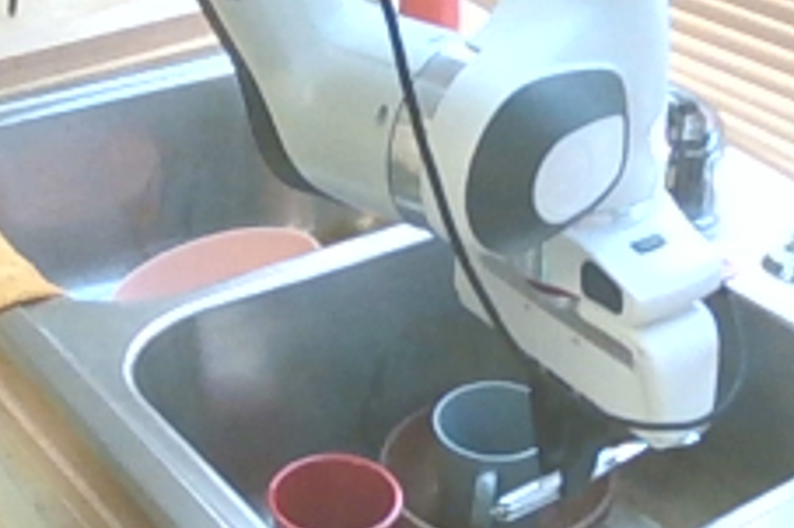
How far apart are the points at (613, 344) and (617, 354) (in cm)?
0.6
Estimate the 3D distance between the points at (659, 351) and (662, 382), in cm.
1.8
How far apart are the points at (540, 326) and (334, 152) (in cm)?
19.6
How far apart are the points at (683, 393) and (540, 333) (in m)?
0.11
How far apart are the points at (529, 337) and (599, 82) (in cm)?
21.2
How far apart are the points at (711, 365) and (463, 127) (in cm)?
20.6
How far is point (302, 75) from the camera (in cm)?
65.3
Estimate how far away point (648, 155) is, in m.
0.71
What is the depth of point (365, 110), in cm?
63.8
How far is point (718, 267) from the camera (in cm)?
71.7
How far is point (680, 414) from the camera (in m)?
0.73
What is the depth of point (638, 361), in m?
0.74
